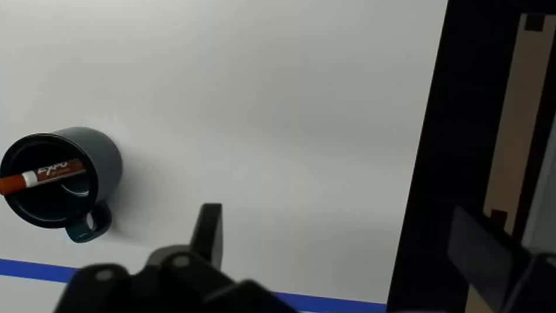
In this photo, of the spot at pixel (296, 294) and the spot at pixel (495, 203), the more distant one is the spot at pixel (495, 203).
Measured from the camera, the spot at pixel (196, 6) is 49cm away.
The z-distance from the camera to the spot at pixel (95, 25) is 49cm.
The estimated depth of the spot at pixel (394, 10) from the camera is 49cm.
